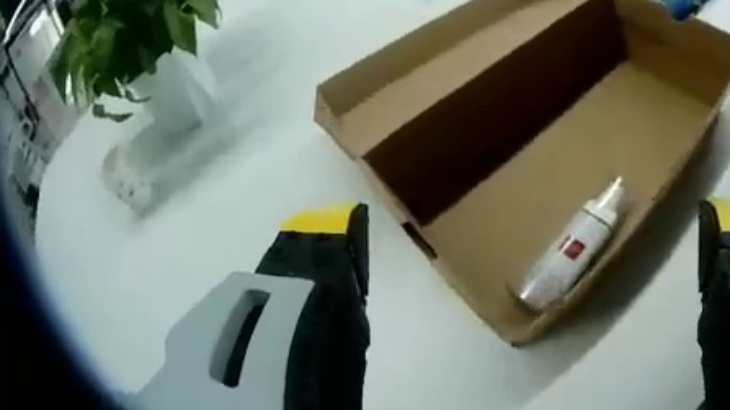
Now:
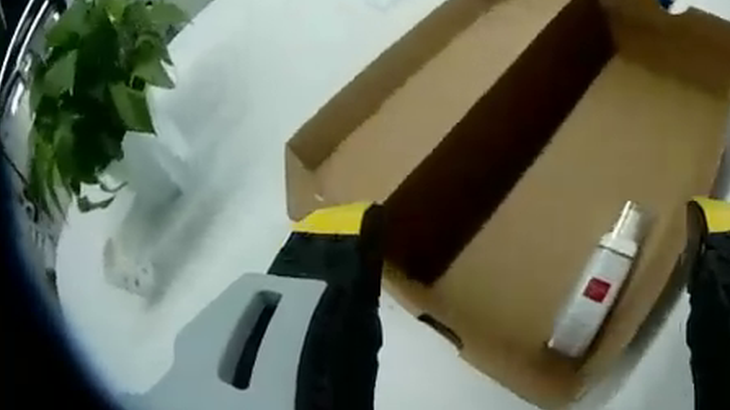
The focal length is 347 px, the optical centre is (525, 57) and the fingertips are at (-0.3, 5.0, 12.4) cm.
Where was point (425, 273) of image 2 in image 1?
[420, 215]
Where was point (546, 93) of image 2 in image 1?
[558, 79]
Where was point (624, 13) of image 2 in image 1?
[637, 22]
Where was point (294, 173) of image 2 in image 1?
[322, 107]
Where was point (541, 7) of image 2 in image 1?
[564, 6]
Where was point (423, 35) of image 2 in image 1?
[459, 19]
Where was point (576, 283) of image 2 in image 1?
[555, 240]
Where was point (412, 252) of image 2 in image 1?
[413, 189]
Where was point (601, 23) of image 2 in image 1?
[617, 31]
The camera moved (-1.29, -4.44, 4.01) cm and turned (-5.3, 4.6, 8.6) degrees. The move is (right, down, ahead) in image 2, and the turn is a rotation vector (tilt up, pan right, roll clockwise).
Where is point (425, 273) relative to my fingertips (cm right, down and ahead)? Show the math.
Match in image 1: (420, 215)
Lens distortion: too large to triangulate
Depth ~ 22.1 cm
Right of the camera ~ -7.7 cm
Down from the camera ~ 16.6 cm
Offset = (right, down, depth) - fingertips = (-7.7, 16.6, 22.1) - (-0.3, 5.0, 12.4) = (-7.4, 11.6, 9.7) cm
Is that point where the fingertips would close? no
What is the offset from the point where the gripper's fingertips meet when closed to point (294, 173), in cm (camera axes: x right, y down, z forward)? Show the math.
Match in image 1: (322, 107)
Lens distortion: too large to triangulate
Depth ~ 22.1 cm
Right of the camera ~ -18.5 cm
Down from the camera ~ 9.3 cm
Offset = (right, down, depth) - fingertips = (-18.5, 9.3, 22.1) - (-0.3, 5.0, 12.4) = (-18.2, 4.3, 9.7) cm
Is that point where the fingertips would close? no
